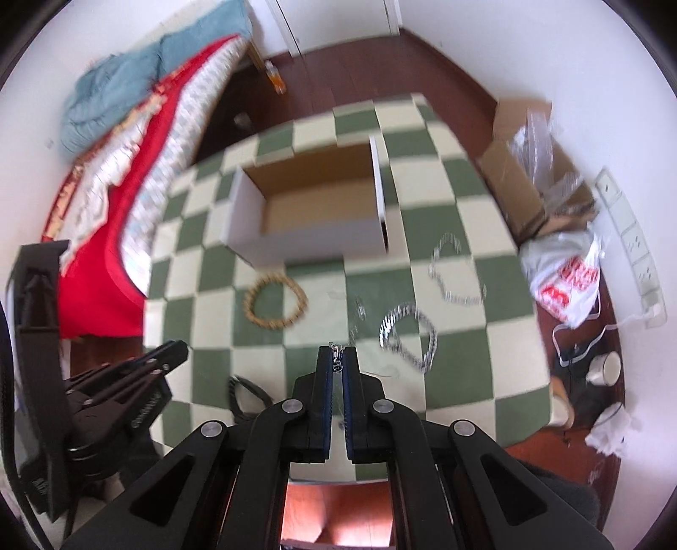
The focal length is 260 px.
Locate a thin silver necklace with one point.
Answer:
(338,358)

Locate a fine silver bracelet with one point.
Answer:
[455,276]

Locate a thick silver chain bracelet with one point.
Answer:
(408,333)

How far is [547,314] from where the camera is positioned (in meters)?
0.578

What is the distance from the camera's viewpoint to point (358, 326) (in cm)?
27.7

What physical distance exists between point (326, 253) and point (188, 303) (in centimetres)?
22.4

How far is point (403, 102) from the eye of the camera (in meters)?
0.378

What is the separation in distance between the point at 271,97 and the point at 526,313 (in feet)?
5.635

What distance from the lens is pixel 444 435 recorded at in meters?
0.065

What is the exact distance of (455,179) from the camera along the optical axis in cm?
30.4

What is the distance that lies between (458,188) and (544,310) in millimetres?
566

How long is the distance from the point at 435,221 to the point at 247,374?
292mm

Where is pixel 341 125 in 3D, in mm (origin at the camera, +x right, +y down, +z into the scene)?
(8, -277, 386)

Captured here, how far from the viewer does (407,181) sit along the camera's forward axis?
319 mm

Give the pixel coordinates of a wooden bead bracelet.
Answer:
(274,305)

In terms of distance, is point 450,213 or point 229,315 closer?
point 450,213

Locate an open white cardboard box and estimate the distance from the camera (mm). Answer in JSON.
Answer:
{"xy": [304, 241], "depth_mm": 275}

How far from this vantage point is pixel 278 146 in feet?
1.332

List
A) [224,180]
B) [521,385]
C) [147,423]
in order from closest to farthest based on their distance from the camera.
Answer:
[147,423], [521,385], [224,180]

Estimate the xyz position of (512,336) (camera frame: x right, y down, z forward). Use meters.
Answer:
(0.189, 0.053, 0.231)

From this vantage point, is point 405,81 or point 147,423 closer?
point 147,423

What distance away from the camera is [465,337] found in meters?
0.245
